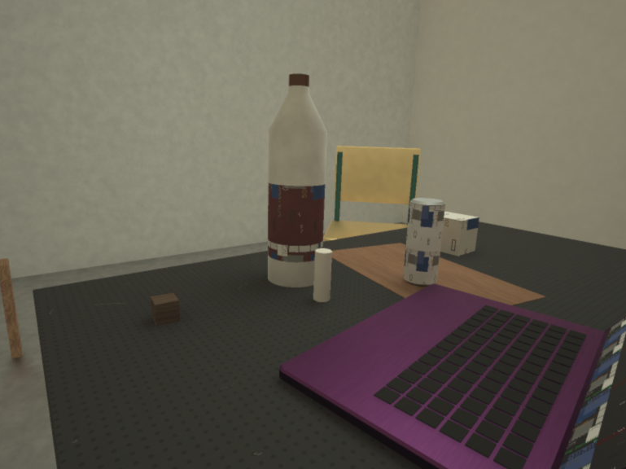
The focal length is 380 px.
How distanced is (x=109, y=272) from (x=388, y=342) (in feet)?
8.235

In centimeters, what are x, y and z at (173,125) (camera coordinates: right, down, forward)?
(-98.7, -77.2, 269.9)

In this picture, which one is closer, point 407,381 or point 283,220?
point 407,381

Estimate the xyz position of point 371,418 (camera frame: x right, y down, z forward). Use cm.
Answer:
(4.5, 14.0, 29.2)

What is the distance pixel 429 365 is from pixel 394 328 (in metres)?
0.075

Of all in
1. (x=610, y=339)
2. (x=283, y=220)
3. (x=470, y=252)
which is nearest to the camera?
(x=610, y=339)

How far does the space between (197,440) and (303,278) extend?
322mm

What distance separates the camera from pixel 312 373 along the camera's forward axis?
13.66 inches

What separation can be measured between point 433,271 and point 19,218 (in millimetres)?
2581

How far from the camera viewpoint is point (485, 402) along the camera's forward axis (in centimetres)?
31.4

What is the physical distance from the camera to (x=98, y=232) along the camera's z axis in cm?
255.6

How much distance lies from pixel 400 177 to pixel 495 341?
5.239 ft

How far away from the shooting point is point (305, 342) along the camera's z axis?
0.426 m

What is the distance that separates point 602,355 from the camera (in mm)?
372

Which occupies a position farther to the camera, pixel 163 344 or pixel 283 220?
pixel 283 220

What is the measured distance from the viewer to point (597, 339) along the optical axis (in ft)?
1.405

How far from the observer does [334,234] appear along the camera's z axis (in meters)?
1.724

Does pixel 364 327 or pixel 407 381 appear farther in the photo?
pixel 364 327

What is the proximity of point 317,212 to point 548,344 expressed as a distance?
0.330 m

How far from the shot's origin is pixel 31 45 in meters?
2.149

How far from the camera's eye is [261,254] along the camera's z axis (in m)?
0.749

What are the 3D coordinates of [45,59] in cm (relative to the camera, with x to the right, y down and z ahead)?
(-154.9, -101.8, 220.1)

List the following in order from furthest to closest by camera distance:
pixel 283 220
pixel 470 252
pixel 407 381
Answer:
pixel 470 252 > pixel 283 220 > pixel 407 381
